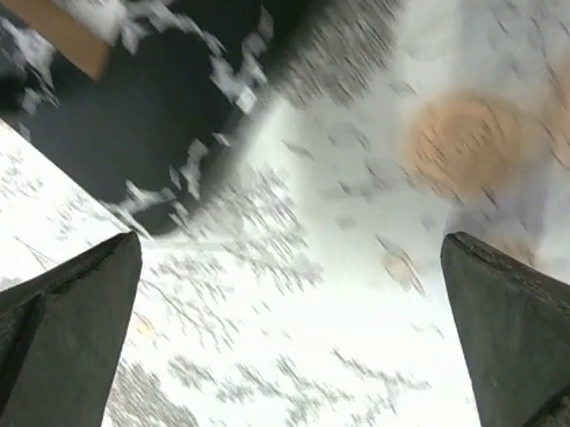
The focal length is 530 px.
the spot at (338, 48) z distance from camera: 14.1 centimetres
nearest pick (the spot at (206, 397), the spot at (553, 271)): The spot at (553, 271)
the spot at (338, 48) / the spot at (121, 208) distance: 8.6 centimetres
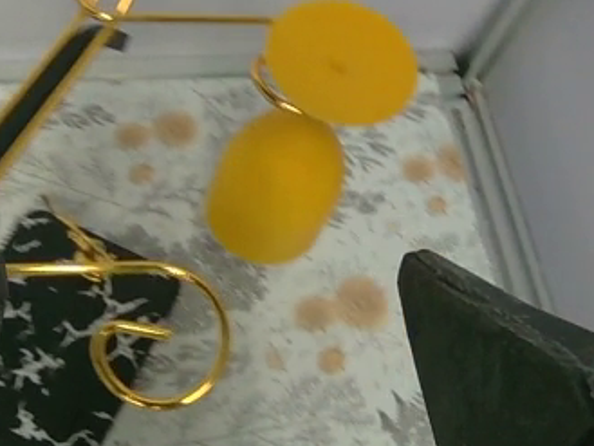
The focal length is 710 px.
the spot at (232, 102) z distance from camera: 65.0 centimetres
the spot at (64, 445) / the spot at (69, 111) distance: 28.8 centimetres
